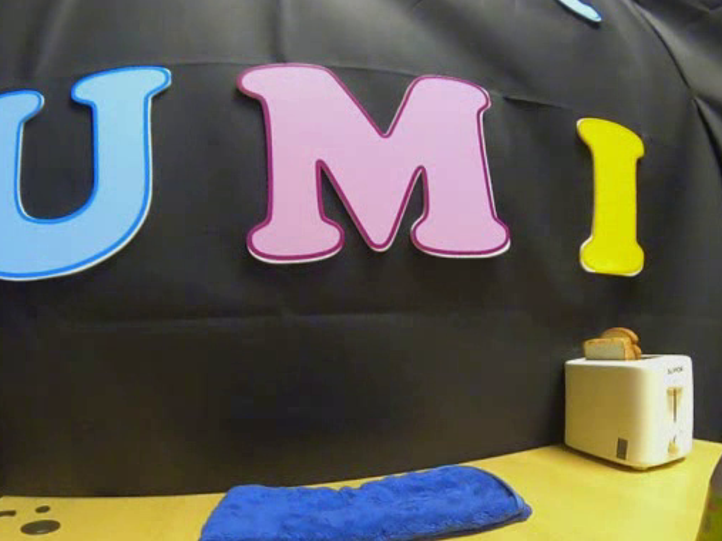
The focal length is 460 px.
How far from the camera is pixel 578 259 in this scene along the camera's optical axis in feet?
2.306

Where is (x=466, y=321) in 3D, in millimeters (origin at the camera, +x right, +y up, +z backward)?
(151, -76, -637)

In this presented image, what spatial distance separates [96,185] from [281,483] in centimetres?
51.8

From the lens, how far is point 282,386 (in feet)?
1.834

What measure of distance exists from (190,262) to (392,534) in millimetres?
424

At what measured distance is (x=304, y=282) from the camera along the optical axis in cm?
57.7

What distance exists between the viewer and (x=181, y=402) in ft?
1.713

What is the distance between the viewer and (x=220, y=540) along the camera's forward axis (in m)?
0.349

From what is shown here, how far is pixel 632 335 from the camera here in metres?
0.633

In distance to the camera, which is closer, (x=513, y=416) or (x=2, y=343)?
(x=2, y=343)

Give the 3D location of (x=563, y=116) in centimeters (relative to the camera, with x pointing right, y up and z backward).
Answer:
(37.4, 33.8, -74.2)

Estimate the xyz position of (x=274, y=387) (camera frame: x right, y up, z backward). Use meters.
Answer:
(-0.110, -0.169, -0.556)

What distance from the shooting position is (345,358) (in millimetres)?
585

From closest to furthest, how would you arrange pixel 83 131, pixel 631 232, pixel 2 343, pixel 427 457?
1. pixel 2 343
2. pixel 83 131
3. pixel 427 457
4. pixel 631 232

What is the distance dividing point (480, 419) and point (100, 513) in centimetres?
57.2

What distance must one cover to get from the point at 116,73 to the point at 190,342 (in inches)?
17.82

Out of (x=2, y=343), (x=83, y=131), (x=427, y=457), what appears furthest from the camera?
(x=427, y=457)

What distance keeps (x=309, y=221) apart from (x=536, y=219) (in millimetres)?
355

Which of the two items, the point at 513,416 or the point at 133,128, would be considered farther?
the point at 513,416

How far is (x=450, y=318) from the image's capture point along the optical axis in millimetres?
631

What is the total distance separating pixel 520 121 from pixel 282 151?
1.330ft

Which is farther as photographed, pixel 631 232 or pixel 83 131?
pixel 631 232

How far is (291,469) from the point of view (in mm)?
554
